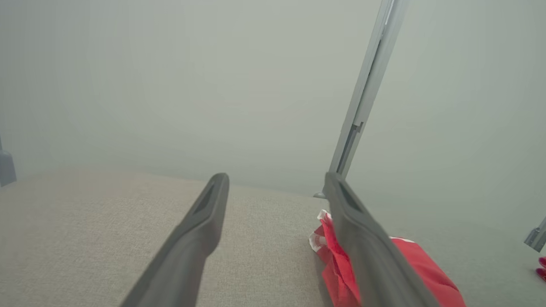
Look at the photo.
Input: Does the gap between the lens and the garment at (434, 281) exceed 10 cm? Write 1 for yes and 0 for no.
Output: 1
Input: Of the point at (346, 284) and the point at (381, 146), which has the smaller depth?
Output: The nearer one is the point at (346, 284).
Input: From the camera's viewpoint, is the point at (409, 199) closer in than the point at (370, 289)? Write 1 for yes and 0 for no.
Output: 0
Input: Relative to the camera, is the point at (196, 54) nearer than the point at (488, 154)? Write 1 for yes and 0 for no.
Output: 1
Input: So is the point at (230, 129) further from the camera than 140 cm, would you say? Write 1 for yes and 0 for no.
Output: 0
